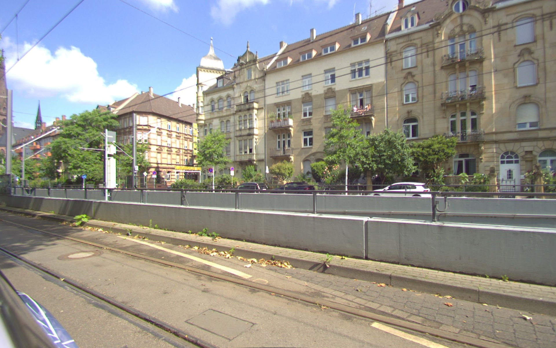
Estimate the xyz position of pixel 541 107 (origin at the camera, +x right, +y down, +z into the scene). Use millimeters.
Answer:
(21787, -5166, 23514)

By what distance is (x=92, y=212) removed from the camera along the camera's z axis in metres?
10.5

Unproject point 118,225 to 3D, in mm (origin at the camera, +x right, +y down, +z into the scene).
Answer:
(-5055, 1652, 9372)

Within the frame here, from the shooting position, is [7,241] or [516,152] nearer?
[7,241]

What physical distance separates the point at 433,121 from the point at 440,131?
3.76 feet

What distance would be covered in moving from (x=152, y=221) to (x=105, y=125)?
59935 millimetres

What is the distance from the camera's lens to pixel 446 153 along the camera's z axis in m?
24.9

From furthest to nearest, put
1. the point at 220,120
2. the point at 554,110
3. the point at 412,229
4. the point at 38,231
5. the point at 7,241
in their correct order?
the point at 220,120 > the point at 554,110 > the point at 412,229 > the point at 38,231 > the point at 7,241

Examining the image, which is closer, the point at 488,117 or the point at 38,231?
the point at 38,231

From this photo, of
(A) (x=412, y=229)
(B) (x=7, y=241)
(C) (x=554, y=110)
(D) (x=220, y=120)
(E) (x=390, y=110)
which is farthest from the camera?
(D) (x=220, y=120)

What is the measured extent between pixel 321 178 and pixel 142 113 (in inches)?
1779

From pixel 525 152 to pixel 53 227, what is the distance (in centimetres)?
3206

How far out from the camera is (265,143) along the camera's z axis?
3977 centimetres

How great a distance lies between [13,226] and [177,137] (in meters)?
58.5

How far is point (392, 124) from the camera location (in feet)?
99.0

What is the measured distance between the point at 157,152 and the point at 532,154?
5968cm

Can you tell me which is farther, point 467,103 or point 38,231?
point 467,103

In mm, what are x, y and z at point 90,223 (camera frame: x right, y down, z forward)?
(-6394, 1720, 10094)

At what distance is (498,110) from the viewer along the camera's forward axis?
989 inches

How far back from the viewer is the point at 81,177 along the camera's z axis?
6178cm

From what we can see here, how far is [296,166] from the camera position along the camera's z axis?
121 ft

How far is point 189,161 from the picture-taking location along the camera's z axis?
71.1m

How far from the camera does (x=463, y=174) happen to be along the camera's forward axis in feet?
87.4
